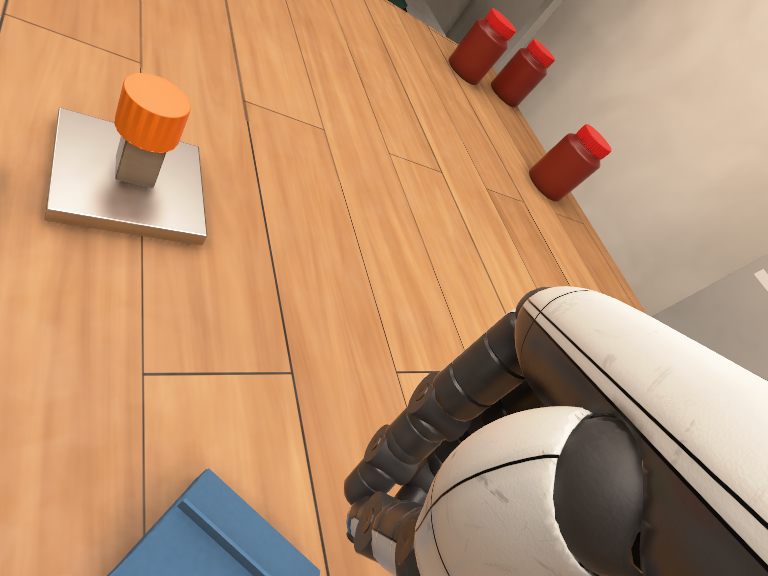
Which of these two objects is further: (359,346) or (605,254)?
(605,254)

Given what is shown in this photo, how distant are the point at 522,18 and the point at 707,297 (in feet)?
6.307

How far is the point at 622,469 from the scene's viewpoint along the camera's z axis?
0.286ft

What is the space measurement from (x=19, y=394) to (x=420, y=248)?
54.1 cm

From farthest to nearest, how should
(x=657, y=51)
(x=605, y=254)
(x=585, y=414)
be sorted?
(x=657, y=51) → (x=605, y=254) → (x=585, y=414)

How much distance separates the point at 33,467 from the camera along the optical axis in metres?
0.316

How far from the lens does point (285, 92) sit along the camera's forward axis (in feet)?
2.529

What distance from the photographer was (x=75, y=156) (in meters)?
0.450

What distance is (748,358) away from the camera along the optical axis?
1325 millimetres

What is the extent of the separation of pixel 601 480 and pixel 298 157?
26.31 inches

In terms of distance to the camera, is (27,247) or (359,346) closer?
(27,247)

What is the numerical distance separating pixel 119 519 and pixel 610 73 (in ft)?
8.073

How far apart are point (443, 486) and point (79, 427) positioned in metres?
0.338

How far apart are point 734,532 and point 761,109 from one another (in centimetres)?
216.2

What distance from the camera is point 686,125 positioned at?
1.841m

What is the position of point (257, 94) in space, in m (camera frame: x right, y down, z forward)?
(-0.198, -0.304, 0.721)

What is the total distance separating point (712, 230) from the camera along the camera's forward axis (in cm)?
173.1

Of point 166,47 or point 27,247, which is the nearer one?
point 27,247

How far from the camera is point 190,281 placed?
46.8 centimetres

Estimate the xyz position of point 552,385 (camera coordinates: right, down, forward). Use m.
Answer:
(0.045, 0.026, 0.124)

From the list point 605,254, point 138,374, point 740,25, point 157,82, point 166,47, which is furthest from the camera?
point 740,25

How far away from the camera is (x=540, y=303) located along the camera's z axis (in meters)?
0.151

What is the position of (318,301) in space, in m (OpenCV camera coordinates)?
(-0.079, 0.016, 0.553)
